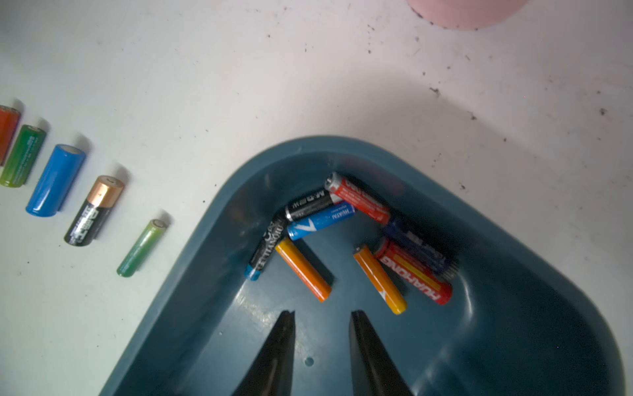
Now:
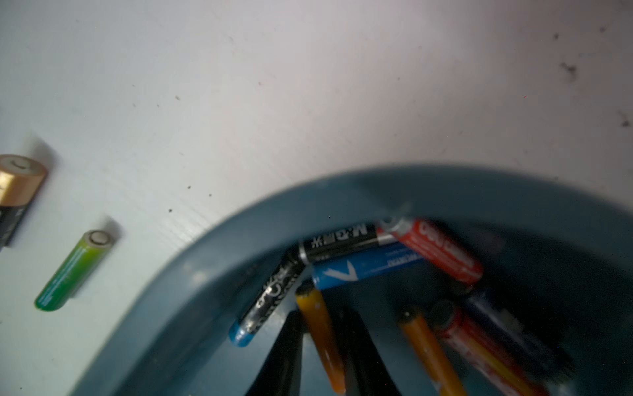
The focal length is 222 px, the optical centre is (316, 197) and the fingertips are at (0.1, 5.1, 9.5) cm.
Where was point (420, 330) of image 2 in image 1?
[366, 256]
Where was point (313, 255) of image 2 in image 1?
[294, 214]
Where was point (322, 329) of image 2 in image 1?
[302, 263]
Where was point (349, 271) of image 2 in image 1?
[310, 225]
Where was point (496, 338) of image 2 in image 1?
[410, 253]
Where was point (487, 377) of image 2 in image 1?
[411, 280]
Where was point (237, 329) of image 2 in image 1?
[249, 269]
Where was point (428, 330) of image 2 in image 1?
[371, 256]
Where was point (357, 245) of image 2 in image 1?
[319, 205]
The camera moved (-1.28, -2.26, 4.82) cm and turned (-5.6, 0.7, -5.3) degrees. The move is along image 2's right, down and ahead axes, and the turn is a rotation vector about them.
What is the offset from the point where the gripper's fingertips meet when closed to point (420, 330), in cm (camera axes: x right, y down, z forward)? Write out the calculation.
Same point in image 1: (366, 256)
Lens distortion: small
Without the rotation = (366, 256) rotated by (5.6, -0.7, 5.3) degrees = (358, 237)
Shift in y = 237 - 330 = -93 px
Pixels from centre = 237 - 197 = 40 px
Depth = (focal length * move down - pixels from centre * move ahead) / shift = (222 * (-2.26) - 40 * 4.82) / (-93) = (-501.72 - 192.8) / (-93) = -694.52 / (-93) = 7.5 cm
Right of the camera ≈ 3.5 cm
Down from the camera ≈ 4.2 cm
From the fingertips = (right, down, depth) - fingertips = (3.5, 4.2, 7.5) - (0.1, 5.1, 9.5) = (3.4, -0.9, -2.0) cm
If I closed now, would that point be between the fingertips? maybe
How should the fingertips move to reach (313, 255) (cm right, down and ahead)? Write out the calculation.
Same point in image 1: (294, 214)
Lens distortion: small
Without the rotation = (294, 214) rotated by (5.6, -0.7, 5.3) degrees = (291, 190)
Shift in y = 190 - 255 = -65 px
Pixels from centre = 190 - 197 = -7 px
Depth = (focal length * move down - pixels from centre * move ahead) / shift = (222 * (-2.26) - (-7) * 4.82) / (-65) = (-501.72 - (-33.74)) / (-65) = -467.98 / (-65) = 7.2 cm
Right of the camera = (x - centre x) * depth / focal length = (313 - 316) * 7.2 / 222 = -0.1 cm
Down from the camera = (y - centre y) * depth / focal length = (255 - 197) * 7.2 / 222 = 1.9 cm
From the fingertips = (right, down, depth) - fingertips = (-0.1, 1.9, 7.2) - (0.1, 5.1, 9.5) = (-0.2, -3.2, -2.3) cm
If I closed now, would that point be between the fingertips? no
